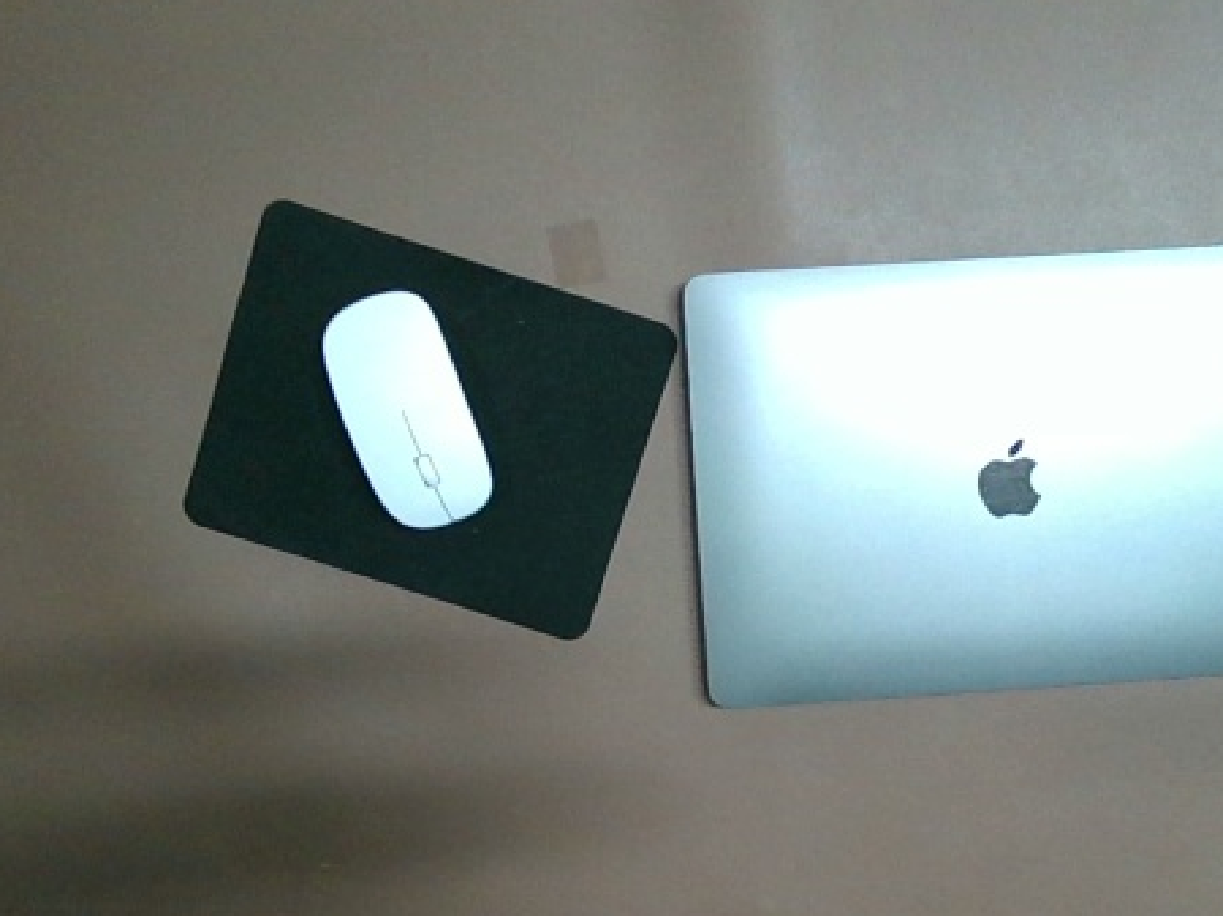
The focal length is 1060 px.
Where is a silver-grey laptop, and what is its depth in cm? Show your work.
Pixel: (990, 474)
Endpoints: (995, 258), (1018, 687)
Size in pixels = √((1018 - 995)² + (687 - 258)²) = 430 px
True size ≈ 21.0 cm
Depth = focal length × true size / size in pixels = 1060 × 21.0 / 430 = 51.8 cm
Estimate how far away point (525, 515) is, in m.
0.52
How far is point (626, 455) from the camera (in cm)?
51.5
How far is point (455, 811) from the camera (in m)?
0.54
